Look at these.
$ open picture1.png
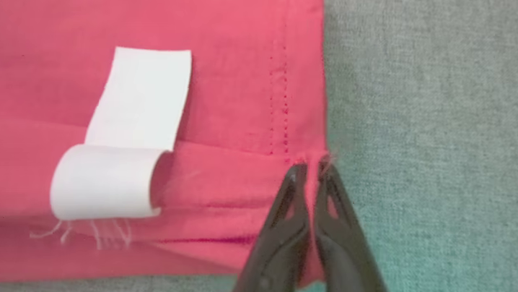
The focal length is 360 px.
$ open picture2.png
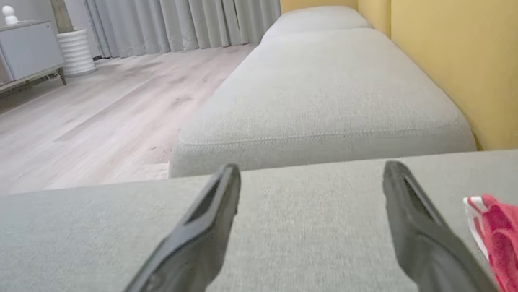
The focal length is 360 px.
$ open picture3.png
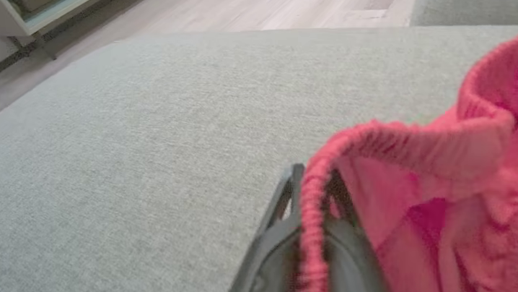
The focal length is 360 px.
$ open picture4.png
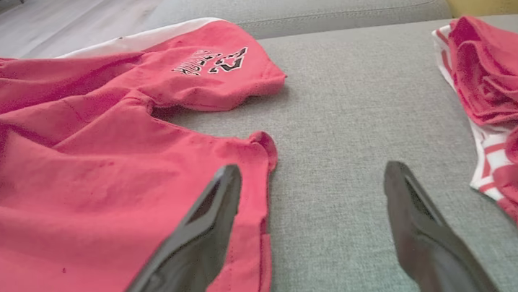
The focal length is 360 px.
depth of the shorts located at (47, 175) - 21.5 cm
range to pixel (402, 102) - 23.9 cm
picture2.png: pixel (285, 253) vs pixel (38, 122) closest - pixel (285, 253)
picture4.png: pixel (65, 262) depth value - 17.8 cm
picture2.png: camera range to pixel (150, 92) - 238.5 cm
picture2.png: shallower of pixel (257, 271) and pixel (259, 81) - pixel (257, 271)
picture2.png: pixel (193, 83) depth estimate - 245.8 cm
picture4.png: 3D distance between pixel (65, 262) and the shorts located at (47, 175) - 6.0 cm
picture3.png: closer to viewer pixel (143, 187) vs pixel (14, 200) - pixel (143, 187)
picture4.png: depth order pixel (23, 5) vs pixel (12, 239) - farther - pixel (23, 5)
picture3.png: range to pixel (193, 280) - 15.7 cm
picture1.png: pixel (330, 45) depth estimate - 15.4 cm
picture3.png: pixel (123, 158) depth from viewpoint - 25.1 cm
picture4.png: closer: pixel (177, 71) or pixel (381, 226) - pixel (381, 226)
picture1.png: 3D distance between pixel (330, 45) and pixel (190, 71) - 6.1 cm
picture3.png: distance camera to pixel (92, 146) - 28.0 cm
